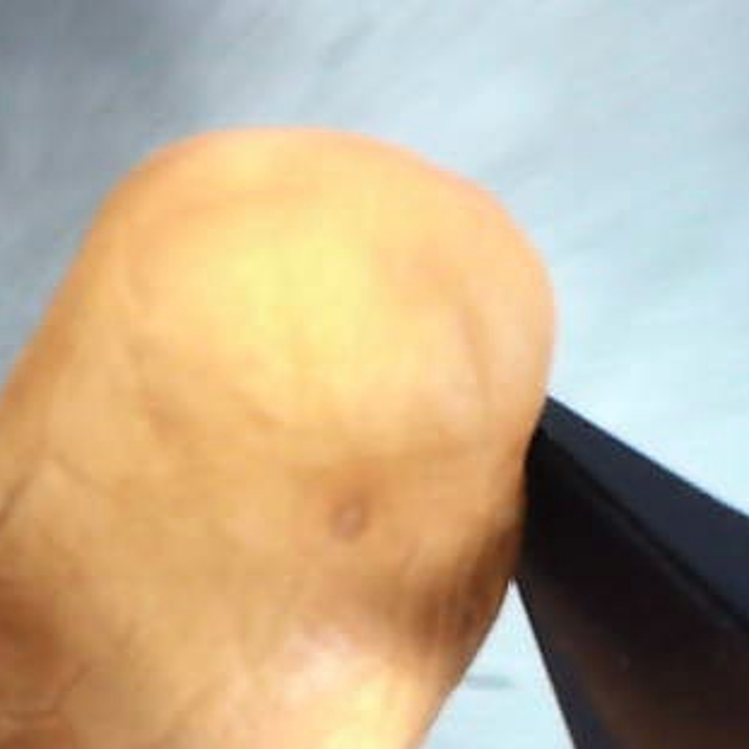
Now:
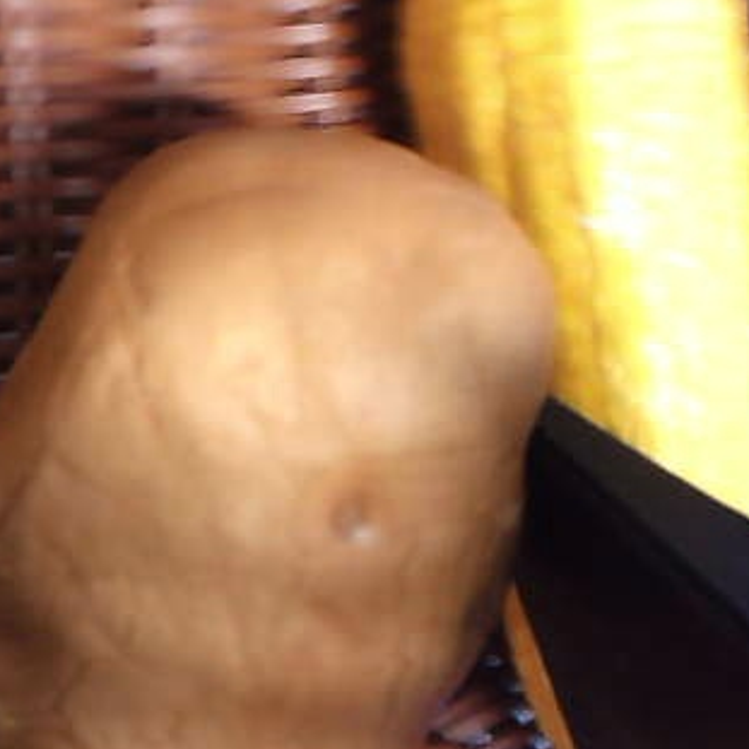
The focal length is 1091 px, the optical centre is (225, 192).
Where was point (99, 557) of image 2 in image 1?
moved
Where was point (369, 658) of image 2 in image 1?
moved
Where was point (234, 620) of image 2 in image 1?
moved
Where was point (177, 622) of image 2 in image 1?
moved
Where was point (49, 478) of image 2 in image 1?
moved
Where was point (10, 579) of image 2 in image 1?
moved
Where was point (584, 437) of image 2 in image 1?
on the gripper
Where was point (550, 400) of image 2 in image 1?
on the gripper
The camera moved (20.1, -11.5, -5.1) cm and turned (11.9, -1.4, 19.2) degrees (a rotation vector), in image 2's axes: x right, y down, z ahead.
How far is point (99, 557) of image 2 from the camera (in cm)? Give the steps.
In image 1: it moved, so can't triangulate
Depth by eye ≈ 9.1 cm
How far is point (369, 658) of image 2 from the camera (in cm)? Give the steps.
In image 1: it moved, so can't triangulate
Depth by eye ≈ 9.2 cm
